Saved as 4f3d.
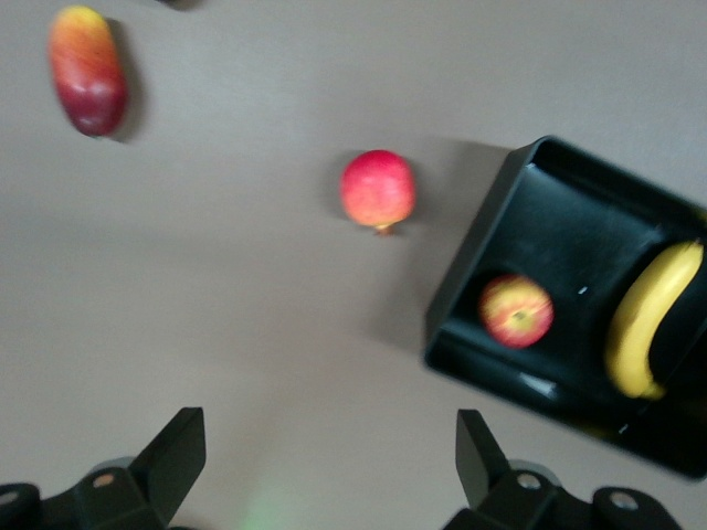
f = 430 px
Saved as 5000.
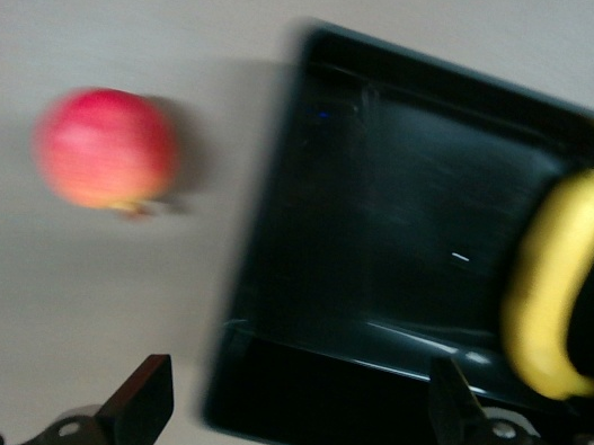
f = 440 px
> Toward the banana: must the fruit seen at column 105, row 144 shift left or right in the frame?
Right.
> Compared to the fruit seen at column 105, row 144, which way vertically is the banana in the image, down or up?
Down.
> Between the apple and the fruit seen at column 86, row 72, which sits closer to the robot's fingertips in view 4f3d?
The apple.
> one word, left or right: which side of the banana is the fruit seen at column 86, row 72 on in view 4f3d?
Left.
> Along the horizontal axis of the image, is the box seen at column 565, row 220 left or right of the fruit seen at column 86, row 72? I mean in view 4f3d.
Right.
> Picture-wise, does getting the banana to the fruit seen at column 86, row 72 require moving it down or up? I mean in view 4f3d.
Up.
